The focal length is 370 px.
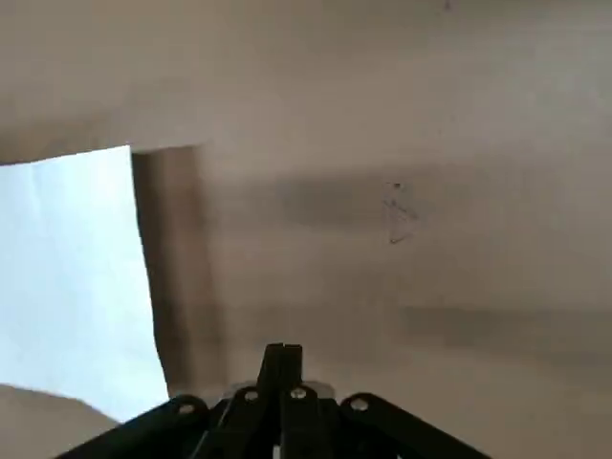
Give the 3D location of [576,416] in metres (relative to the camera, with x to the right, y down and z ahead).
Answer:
(0.125, 0.086, 0.172)

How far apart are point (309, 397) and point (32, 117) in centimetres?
30.2

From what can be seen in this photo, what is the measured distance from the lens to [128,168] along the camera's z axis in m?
0.237

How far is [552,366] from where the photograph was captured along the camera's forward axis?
0.172 m

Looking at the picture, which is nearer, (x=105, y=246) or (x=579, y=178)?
(x=579, y=178)

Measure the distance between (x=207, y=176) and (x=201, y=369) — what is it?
5.36 inches

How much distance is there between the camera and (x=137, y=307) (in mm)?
267

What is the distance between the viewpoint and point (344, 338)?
0.693 feet

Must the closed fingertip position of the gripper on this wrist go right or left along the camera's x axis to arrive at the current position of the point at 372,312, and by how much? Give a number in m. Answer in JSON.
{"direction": "right", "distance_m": 0.044}

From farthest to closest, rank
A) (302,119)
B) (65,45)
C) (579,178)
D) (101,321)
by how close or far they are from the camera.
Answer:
(101,321) > (65,45) > (302,119) > (579,178)

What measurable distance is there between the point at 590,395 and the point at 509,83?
0.475ft

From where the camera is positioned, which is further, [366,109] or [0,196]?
[0,196]

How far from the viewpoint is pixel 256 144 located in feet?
0.686

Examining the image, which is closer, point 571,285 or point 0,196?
point 571,285

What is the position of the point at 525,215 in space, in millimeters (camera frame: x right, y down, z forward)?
(97, -7, 164)

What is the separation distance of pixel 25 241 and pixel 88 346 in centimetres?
10.4

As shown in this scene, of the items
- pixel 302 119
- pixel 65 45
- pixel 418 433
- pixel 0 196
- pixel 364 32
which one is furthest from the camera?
pixel 0 196

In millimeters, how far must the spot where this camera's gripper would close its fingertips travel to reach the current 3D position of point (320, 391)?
79

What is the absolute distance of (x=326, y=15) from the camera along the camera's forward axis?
0.181 metres

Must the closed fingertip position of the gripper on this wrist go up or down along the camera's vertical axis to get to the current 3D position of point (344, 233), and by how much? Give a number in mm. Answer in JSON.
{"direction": "up", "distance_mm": 53}

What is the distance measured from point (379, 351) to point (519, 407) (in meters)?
0.072

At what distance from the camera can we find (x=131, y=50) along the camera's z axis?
0.231 metres

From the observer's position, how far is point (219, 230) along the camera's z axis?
0.231 metres

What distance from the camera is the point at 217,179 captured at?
22.4 cm

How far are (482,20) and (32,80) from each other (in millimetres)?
301

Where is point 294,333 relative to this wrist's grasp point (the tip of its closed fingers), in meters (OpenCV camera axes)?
(0.001, 0.007, 0.068)

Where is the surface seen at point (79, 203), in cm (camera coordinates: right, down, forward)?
(-16.8, -2.1, 27.1)
